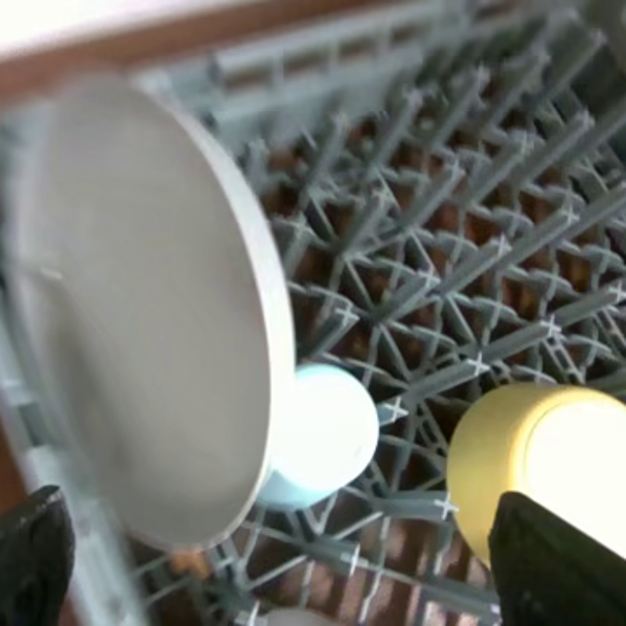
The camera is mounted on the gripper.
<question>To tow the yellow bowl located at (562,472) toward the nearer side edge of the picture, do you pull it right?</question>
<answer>Yes</answer>
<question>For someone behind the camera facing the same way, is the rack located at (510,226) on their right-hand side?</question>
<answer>Yes</answer>
